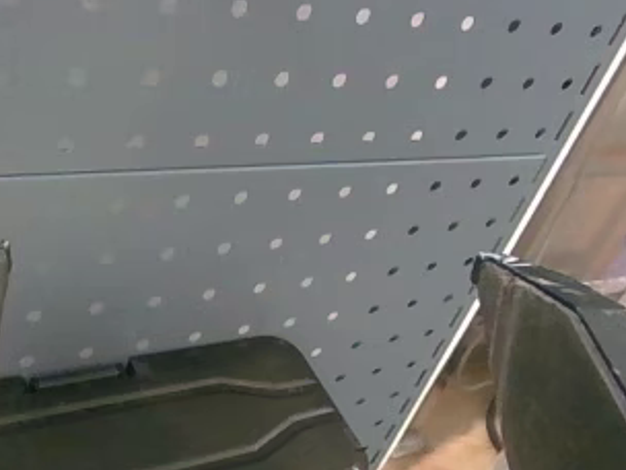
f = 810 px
**Question:** Estimate how far from the lens the spot at (363, 87) is.
(A) 8cm (B) 16cm (C) 32cm (D) 62cm
**Answer:** (C) 32cm

**Question:** Which of the spot at (213, 213) and the spot at (233, 27) is at the front, depth-wise?
(A) the spot at (213, 213) (B) the spot at (233, 27)
**Answer:** (B) the spot at (233, 27)

**Question:** Quick one: depth of the spot at (295, 5)?
(A) 28cm (B) 14cm (C) 10cm (D) 20cm
**Answer:** (A) 28cm

**Question:** Tell me how far into the scene the spot at (464, 151) sits, measured from the camera.
(A) 37cm (B) 9cm (C) 18cm
**Answer:** (A) 37cm

**Question:** Which is farther from the spot the photo was taken from, the spot at (184, 73) or the spot at (244, 186)?
(A) the spot at (184, 73) (B) the spot at (244, 186)
**Answer:** (B) the spot at (244, 186)

**Question:** Based on this photo, what's the distance between the spot at (213, 213) and the spot at (464, 151)?
(A) 26cm (B) 18cm (C) 12cm
**Answer:** (C) 12cm

**Question:** how far apart the spot at (363, 87) and the spot at (184, 73)
(A) 1cm (B) 8cm (C) 2cm (D) 4cm
**Answer:** (B) 8cm

**Question:** Quick check: how far is the spot at (295, 5) from the spot at (233, 27)?
(A) 4cm (B) 2cm
**Answer:** (B) 2cm

